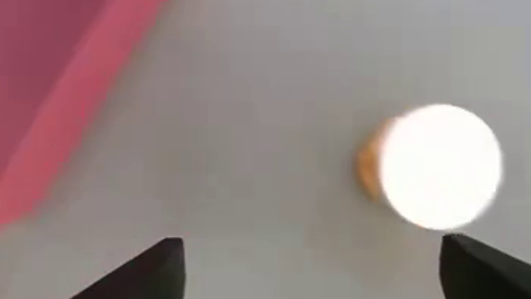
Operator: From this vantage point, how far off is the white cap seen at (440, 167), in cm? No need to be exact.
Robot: approx. 19 cm
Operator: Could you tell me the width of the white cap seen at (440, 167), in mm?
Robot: approx. 46 mm
